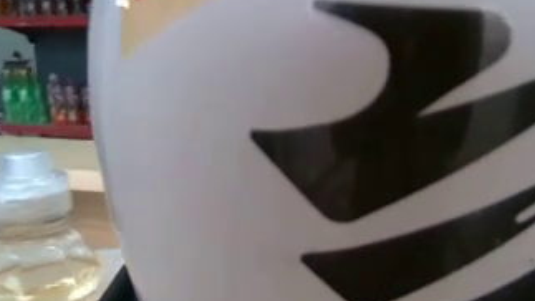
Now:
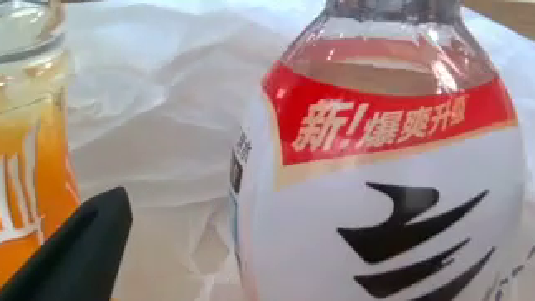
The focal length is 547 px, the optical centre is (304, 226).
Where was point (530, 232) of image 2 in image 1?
out of view
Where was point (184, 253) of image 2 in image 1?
out of view
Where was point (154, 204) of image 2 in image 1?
out of view
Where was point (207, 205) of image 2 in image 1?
out of view
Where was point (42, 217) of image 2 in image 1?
out of view
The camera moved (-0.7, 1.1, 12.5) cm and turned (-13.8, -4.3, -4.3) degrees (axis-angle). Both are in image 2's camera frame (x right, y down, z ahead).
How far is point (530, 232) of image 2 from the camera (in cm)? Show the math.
Match in image 1: out of view, so can't triangulate
Depth: about 19.8 cm
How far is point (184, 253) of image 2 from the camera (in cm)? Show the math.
Match in image 1: out of view, so can't triangulate
Depth: about 33.4 cm
